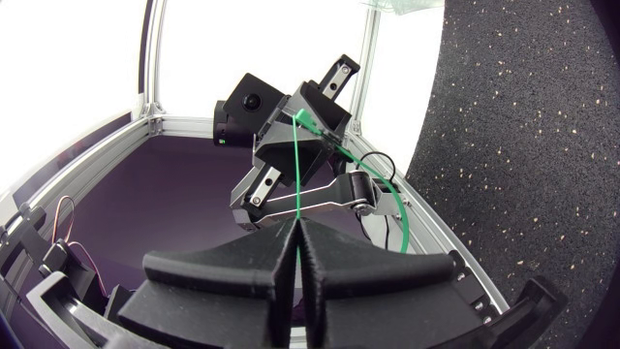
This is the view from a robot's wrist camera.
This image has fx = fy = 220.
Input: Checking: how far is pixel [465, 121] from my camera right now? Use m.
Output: Approximately 0.295 m.
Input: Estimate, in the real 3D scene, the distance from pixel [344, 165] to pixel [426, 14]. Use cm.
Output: approx 61.3 cm
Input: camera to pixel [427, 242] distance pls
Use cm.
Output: 33.9 cm or so.
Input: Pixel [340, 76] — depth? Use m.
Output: It's about 0.181 m away.
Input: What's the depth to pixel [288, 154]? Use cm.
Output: About 16.4 cm.
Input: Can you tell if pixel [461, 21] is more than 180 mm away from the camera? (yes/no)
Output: yes
